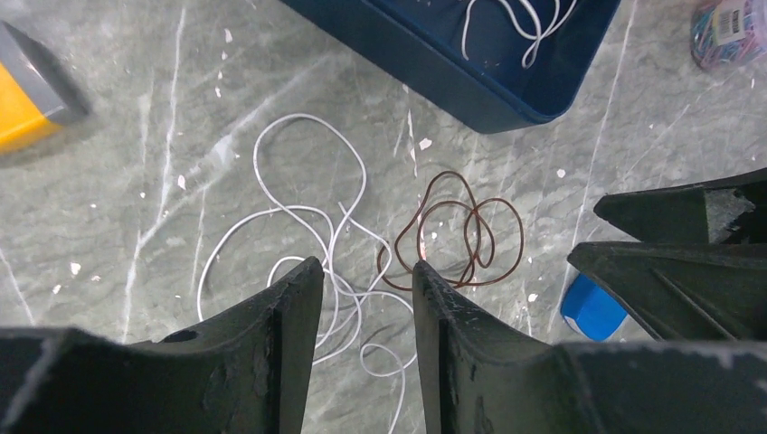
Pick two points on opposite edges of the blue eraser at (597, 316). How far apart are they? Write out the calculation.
Actual span ~ 4.5 cm
Edges: (567, 292), (615, 331)
Span in pixels = sqrt((615 - 567)**2 + (331 - 292)**2) = 62 px
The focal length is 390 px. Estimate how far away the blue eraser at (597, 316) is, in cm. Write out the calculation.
Distance = focal length * actual span / span in pixels = 390 * 4.5 / 62 = 28.3 cm
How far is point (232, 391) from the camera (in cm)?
5.8
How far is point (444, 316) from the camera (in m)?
0.09
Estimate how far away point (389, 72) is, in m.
0.24
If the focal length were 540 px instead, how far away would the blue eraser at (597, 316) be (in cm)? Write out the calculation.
Distance = focal length * actual span / span in pixels = 540 * 4.5 / 62 = 39.2 cm
